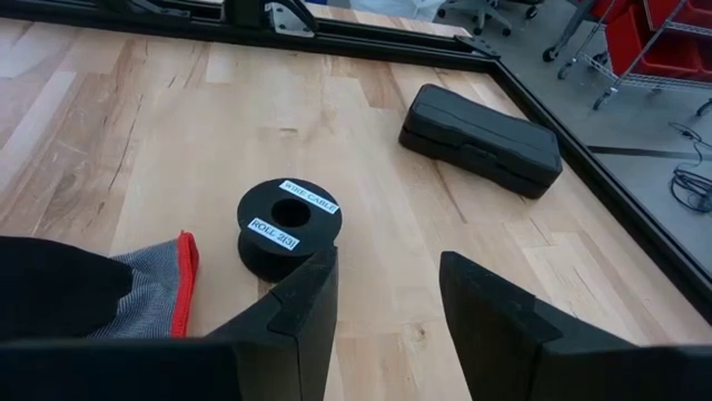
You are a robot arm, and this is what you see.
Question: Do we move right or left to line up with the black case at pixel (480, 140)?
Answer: right

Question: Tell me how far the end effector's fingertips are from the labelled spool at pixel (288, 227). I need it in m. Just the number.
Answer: 0.130

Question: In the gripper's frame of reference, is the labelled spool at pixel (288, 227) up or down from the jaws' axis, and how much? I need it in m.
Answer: 0.039 down

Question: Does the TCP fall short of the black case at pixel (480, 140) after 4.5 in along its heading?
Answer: Yep.

